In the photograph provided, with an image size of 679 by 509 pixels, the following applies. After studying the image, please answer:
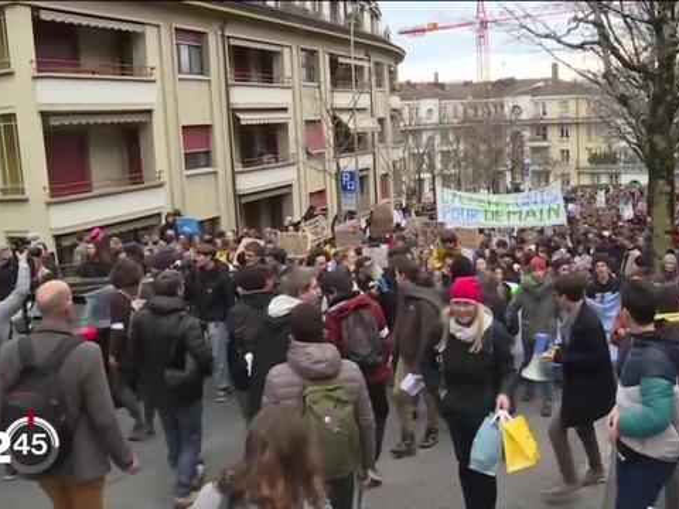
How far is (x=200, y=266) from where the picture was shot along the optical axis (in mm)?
8781

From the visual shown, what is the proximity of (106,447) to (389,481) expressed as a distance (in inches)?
102

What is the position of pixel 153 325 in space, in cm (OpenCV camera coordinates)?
(-134, 52, 564)

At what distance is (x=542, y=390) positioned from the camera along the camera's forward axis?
805cm

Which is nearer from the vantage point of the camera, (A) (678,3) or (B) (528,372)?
(B) (528,372)

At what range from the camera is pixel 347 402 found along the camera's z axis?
164 inches

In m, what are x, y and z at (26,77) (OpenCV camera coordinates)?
(-7.46, -4.23, 18.75)

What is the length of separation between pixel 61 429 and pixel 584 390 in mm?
3346

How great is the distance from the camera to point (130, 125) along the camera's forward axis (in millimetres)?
23443

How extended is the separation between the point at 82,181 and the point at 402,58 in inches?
1164

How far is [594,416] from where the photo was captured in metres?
5.30

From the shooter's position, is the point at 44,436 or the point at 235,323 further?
the point at 235,323

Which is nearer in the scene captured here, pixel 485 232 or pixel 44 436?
pixel 44 436

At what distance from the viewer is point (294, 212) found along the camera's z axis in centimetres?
3301

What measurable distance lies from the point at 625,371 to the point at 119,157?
21373mm

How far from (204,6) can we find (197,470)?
22.1 metres

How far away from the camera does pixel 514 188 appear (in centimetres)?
5938

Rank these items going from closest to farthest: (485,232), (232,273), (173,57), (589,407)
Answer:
(589,407)
(232,273)
(485,232)
(173,57)

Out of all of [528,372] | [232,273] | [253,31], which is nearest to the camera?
[528,372]

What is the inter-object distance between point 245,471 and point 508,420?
239cm

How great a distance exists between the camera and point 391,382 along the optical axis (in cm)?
793

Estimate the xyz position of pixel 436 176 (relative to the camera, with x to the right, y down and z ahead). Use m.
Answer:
(6.64, -5.38, 52.74)

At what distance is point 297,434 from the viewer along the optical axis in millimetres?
2654
